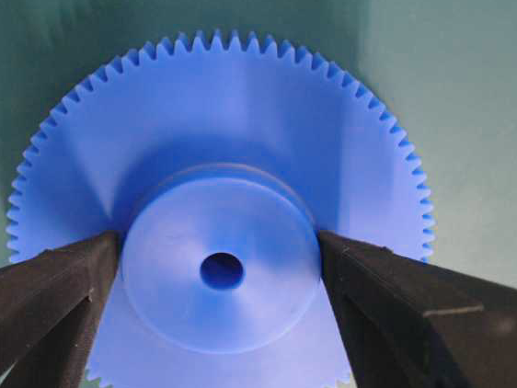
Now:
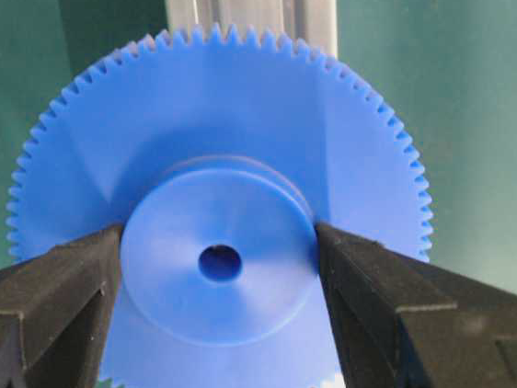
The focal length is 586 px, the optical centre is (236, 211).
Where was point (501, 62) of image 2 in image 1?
out of view
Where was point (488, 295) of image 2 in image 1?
on the gripper
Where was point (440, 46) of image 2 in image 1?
out of view
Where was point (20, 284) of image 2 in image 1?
on the gripper
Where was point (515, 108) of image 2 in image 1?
out of view
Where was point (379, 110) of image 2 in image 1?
moved
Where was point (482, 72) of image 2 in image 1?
out of view
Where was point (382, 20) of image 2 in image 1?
out of view
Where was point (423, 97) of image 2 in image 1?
out of view
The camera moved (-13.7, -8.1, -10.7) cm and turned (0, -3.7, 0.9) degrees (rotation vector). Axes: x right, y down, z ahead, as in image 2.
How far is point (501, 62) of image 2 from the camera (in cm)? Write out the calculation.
Match in image 1: out of view, so can't triangulate
Estimated depth ≈ 22.6 cm
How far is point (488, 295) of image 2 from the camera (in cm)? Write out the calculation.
Match in image 1: it moves with the camera, so can't triangulate
Estimated depth ≈ 10.0 cm
